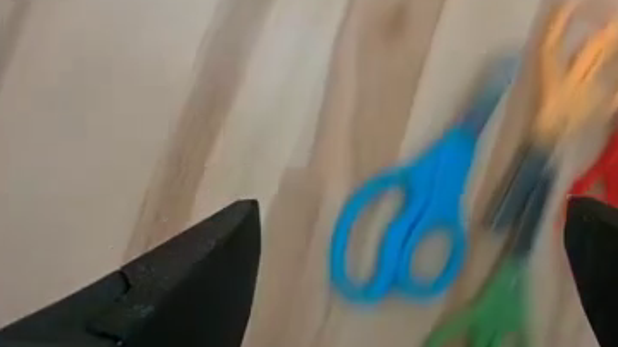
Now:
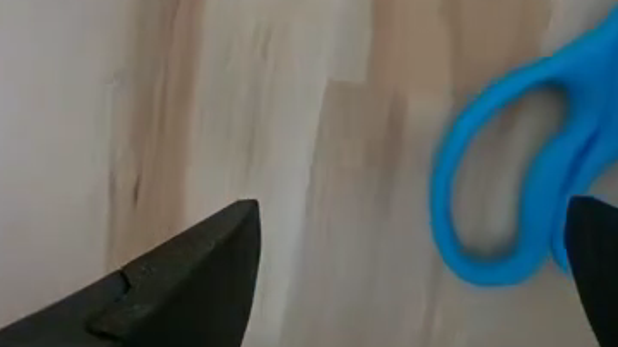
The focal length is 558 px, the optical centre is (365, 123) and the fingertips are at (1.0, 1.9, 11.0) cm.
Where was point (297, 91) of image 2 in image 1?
[267, 170]
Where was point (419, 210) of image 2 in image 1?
[323, 258]
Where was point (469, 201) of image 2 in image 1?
[352, 251]
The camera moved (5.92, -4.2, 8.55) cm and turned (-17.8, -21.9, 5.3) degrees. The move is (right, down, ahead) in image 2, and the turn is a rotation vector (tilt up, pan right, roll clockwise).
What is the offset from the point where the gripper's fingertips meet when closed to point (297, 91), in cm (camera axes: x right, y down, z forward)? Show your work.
In image 1: (267, 170)
Lens distortion: small
With the camera's turn undone = (267, 170) rotated by (17.8, 21.9, -5.3) degrees = (481, -9)
Shift in x = 481 - 297 = 184 px
Pixels from centre = 481 - 365 = 116 px
Depth = (focal length * move right - pixels from centre * move ahead) / shift = (558 * 5.92 - 116 * 8.55) / 184 = (3303.36 - 991.8) / 184 = 2311.56 / 184 = 12.6 cm
Right of the camera = (x - centre x) * depth / focal length = (297 - 365) * 12.6 / 558 = -1.5 cm
Down from the camera = (y - centre y) * depth / focal length = (91 - 123) * 12.6 / 558 = -0.7 cm
Offset = (right, down, depth) - fingertips = (-1.5, -0.7, 12.6) - (1.0, 1.9, 11.0) = (-2.5, -2.6, 1.6) cm
Would the fingertips close on that exact spot? no
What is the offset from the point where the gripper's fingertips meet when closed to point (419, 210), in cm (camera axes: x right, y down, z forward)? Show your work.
In image 1: (323, 258)
Lens distortion: small
With the camera's turn undone = (323, 258) rotated by (17.8, 21.9, -5.3) degrees = (547, 75)
Shift in y = 75 - 210 = -135 px
Pixels from centre = 75 - 123 = -48 px
Depth = (focal length * move down - pixels from centre * move ahead) / shift = (558 * (-4.2) - (-48) * 8.55) / (-135) = (-2343.6 - (-410.4)) / (-135) = -1933.2 / (-135) = 14.3 cm
Right of the camera = (x - centre x) * depth / focal length = (419 - 365) * 14.3 / 558 = 1.4 cm
Down from the camera = (y - centre y) * depth / focal length = (210 - 123) * 14.3 / 558 = 2.2 cm
Offset = (right, down, depth) - fingertips = (1.4, 2.2, 14.3) - (1.0, 1.9, 11.0) = (0.4, 0.3, 3.3) cm
Would the fingertips close on that exact spot? no
